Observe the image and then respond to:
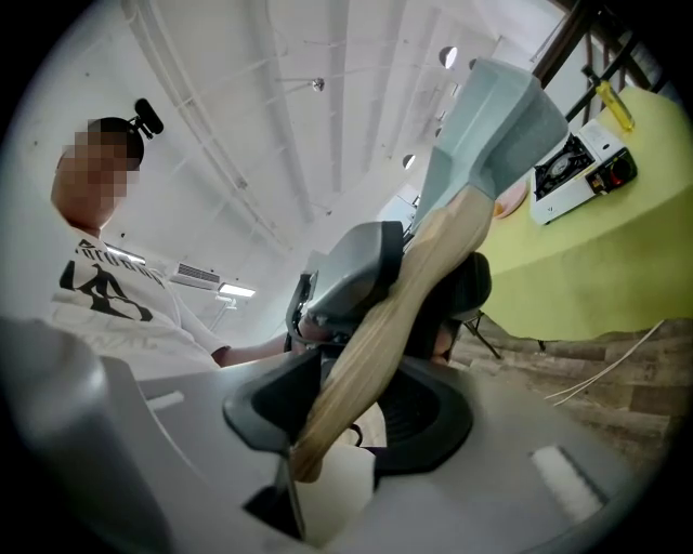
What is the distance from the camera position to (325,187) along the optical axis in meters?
4.752

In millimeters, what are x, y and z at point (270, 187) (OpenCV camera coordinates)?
(-1675, -1808, 3006)

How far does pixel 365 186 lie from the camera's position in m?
5.589

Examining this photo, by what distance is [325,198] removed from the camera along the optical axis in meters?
5.183

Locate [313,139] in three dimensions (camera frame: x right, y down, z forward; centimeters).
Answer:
(-82.0, -301.7, 301.0)

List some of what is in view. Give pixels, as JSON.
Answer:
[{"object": "pan", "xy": [487, 120]}, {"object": "handle", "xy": [401, 315]}]

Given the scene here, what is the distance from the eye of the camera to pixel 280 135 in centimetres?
230.1

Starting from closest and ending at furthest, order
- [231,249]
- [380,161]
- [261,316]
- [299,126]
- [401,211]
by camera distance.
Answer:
[299,126]
[231,249]
[261,316]
[380,161]
[401,211]

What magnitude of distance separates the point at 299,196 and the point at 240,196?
195.2 centimetres

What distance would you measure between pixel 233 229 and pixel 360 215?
3912 millimetres

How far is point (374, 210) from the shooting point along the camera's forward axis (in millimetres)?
5515

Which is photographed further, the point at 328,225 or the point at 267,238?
the point at 328,225

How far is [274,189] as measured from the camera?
123.67 inches

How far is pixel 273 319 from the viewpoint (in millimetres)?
4611

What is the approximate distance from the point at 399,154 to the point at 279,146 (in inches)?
204.54

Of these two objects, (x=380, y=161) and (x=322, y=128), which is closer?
(x=322, y=128)

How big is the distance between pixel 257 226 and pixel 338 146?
2.932m

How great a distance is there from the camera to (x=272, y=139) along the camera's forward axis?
224.3 cm
